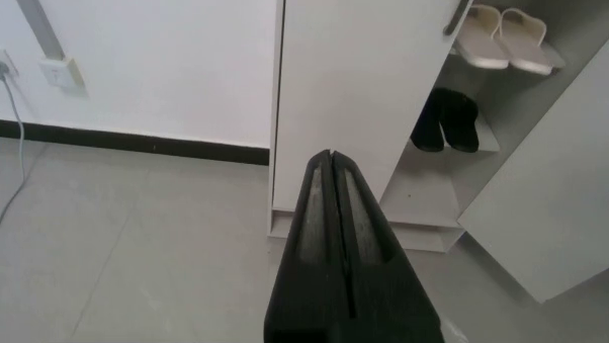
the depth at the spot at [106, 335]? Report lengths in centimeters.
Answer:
60.2 centimeters
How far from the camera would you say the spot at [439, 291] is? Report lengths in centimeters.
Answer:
73.8 centimeters
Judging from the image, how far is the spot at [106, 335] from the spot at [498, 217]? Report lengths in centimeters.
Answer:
75.4 centimeters
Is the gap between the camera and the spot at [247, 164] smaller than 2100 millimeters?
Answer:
yep
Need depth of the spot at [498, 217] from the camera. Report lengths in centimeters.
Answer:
61.5 centimeters
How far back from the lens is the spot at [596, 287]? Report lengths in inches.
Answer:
31.0 inches
